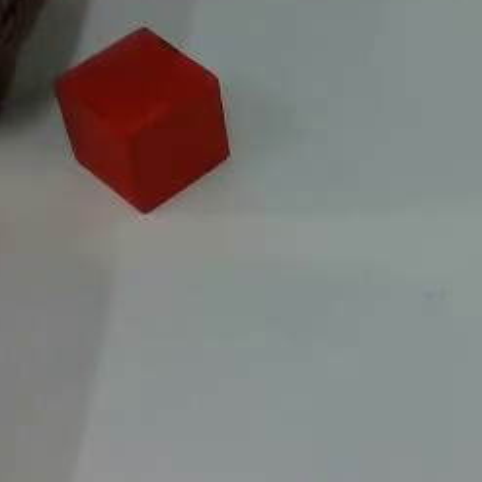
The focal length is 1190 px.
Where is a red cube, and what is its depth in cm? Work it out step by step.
Position in the image: (141, 106)
Edge pixels: (101, 52), (189, 181)
Apparent size = sqrt((189 - 101)**2 + (181 - 52)**2) = 156 px
Physical size ~ 6.5 cm
Depth = focal length * physical size / apparent size = 1190 * 6.5 / 156 = 49.6 cm
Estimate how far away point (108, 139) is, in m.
0.494
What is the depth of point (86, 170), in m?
0.532
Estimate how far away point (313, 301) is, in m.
0.485
